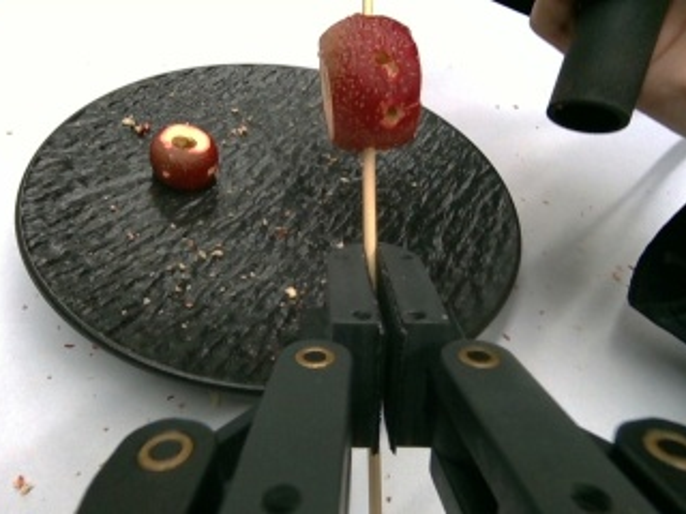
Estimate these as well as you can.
Prompt: The red fruit slice at (183, 148): how wide? Answer in a sentence.
Response: The red fruit slice at (183, 148) is approximately 2.8 cm in width.

Prompt: In terms of depth, which comes first from the camera: the rough black round plate at (168, 268) or the red fruit slice at (183, 148)? Answer in a sentence.
Response: From the camera's viewpoint, the closer of the rough black round plate at (168, 268) and the red fruit slice at (183, 148) is the rough black round plate.

